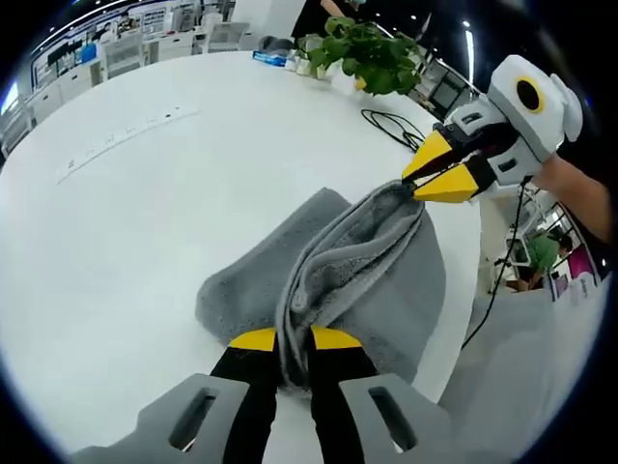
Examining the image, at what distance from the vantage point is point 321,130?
0.34 meters

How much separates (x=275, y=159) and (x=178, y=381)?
272 mm

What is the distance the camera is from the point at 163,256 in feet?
0.51

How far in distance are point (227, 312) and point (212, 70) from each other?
2.156 ft

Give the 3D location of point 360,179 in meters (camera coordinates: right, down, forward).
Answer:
(0.091, -0.087, 0.299)

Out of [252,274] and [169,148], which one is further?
[169,148]

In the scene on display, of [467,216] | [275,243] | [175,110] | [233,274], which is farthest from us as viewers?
[467,216]

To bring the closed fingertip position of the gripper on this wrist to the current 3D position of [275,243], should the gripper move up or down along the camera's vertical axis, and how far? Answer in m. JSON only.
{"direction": "up", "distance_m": 0.044}

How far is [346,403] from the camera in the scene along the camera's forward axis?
4.5 centimetres

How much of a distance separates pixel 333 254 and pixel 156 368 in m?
0.17

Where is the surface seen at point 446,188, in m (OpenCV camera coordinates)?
(0.100, -0.032, 0.113)

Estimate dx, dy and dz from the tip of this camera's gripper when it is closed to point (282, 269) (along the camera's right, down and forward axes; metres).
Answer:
(-0.012, -0.025, 0.034)

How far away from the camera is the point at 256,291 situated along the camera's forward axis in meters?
0.14

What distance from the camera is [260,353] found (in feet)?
0.26

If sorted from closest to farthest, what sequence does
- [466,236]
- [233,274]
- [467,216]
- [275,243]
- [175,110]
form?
[233,274]
[275,243]
[175,110]
[466,236]
[467,216]

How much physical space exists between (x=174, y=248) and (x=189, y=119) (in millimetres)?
240

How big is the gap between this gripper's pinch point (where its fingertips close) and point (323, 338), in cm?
3.6

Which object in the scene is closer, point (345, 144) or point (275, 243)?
point (275, 243)

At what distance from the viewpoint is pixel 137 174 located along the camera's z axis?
0.18 metres

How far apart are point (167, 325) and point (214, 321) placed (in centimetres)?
4.9

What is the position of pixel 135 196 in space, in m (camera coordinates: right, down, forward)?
(-0.187, -0.044, 0.172)

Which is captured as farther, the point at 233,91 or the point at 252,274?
the point at 233,91

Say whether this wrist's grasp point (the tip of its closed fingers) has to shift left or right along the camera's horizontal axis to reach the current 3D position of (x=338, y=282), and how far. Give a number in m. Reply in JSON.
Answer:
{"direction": "right", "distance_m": 0.028}

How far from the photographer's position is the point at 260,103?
0.34 m

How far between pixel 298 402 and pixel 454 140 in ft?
0.80

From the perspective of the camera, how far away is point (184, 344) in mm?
126

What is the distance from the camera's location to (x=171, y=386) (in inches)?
4.04
